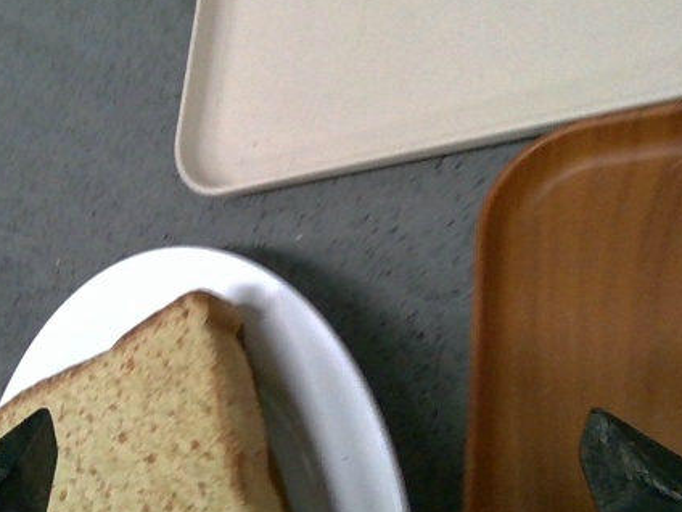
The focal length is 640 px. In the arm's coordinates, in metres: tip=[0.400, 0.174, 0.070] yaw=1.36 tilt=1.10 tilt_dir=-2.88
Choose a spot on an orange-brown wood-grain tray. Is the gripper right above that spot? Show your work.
Orange-brown wood-grain tray: pixel (621, 253)
Going straight down, the gripper lands at: (531, 478)
Error right in the picture ~ 0.032 m
Error up in the picture ~ 0.056 m
Picture right, in the arm's axes = (cos(yaw), sin(yaw)) = (cos(1.36), sin(1.36)) = (0.209, 0.978)
Picture up, in the arm's axes = (-sin(yaw), cos(yaw)) = (-0.978, 0.209)
Move = error right * picture right + error up * picture up = 0.032 * (0.209, 0.978) + 0.056 * (-0.978, 0.209) = (-0.048, 0.043) m
Target = tip + move = (0.400, 0.174) + (-0.048, 0.043) = (0.352, 0.217) m
Length of the move = sqrt((-0.048)**2 + 0.043**2) = 0.064 m
Lined up (within 0.02 m)? 0.064 >= 0.02, so no
